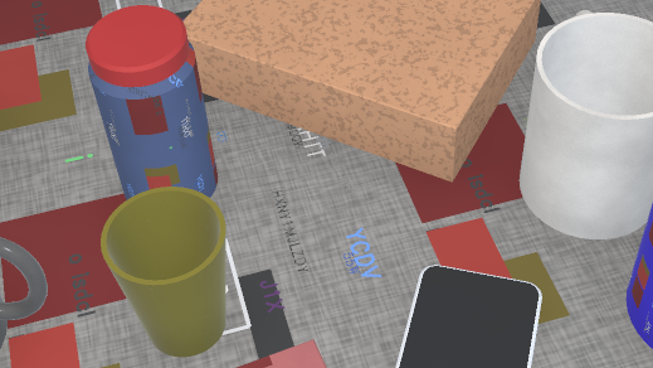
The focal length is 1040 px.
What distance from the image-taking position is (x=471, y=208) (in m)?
0.657

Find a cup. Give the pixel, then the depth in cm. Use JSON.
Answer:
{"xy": [170, 250], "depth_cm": 59.6}

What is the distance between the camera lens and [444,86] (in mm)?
658

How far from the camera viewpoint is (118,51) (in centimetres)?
57.4

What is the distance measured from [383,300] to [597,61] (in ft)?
0.653

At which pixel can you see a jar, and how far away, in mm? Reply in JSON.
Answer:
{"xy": [151, 101], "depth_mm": 580}

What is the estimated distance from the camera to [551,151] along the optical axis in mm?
602

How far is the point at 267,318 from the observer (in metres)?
0.611

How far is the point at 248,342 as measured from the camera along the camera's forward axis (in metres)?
0.600

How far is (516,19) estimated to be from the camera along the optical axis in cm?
69.6

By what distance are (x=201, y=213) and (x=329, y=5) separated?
21.2 centimetres

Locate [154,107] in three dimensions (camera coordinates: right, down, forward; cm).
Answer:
(-9.6, -4.2, 58.3)

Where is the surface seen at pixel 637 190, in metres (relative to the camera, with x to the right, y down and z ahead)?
(0.182, 0.004, 0.606)

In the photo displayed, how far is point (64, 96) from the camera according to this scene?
2.430 feet
